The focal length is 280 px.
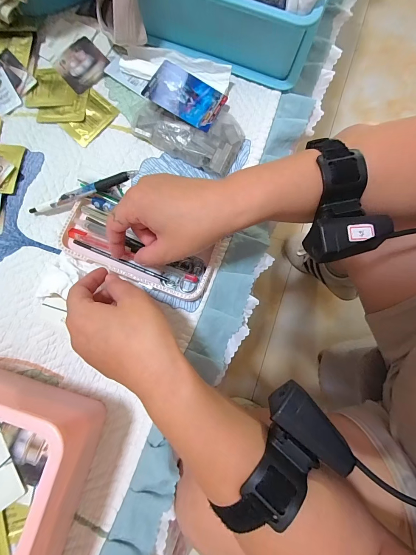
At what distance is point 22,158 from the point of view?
34.9cm

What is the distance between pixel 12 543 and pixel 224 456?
200 millimetres

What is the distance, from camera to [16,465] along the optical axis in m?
0.239

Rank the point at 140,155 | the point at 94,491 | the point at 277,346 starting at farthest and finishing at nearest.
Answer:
1. the point at 277,346
2. the point at 140,155
3. the point at 94,491

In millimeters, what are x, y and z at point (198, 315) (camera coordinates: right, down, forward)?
(-11, 42, 308)

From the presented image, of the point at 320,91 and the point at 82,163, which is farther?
the point at 320,91

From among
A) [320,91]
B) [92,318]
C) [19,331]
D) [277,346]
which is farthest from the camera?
[277,346]

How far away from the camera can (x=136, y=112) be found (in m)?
0.343

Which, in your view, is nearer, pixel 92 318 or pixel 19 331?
pixel 92 318

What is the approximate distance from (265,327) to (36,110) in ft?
2.174

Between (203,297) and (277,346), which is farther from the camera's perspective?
(277,346)

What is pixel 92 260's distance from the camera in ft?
1.020

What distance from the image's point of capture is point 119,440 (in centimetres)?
28.8

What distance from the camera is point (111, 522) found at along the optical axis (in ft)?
0.900

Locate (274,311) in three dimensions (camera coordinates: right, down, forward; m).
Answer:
(0.184, 0.094, 0.779)

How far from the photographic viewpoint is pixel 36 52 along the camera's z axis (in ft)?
1.227

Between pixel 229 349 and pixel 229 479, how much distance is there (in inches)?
5.56

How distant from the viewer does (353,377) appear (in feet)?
1.688

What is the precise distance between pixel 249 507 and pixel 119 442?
0.153 metres

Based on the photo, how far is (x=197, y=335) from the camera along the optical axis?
305 mm

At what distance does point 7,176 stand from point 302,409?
0.405m

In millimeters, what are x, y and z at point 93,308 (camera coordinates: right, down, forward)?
(-91, 25, 225)

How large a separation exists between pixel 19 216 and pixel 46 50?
232 mm
